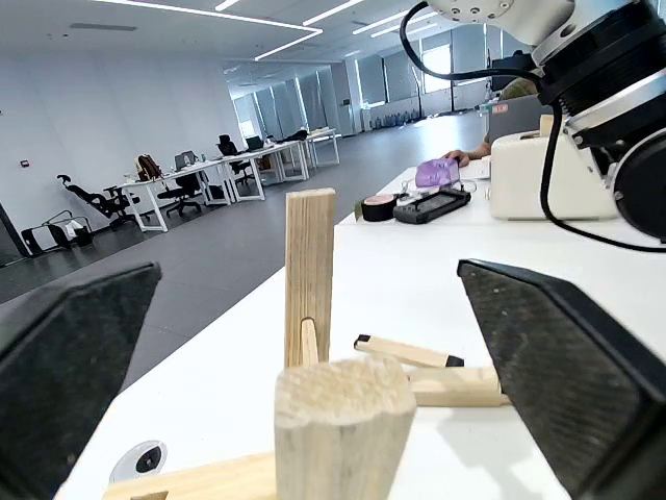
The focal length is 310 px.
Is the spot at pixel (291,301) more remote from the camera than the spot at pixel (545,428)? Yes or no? yes
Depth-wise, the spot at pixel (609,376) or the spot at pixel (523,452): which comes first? spot at pixel (609,376)
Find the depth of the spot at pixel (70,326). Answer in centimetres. 6.2
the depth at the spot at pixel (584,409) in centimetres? 5.3
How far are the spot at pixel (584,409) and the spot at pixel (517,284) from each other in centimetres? 2.6
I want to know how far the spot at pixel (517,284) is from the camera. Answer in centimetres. 7.0
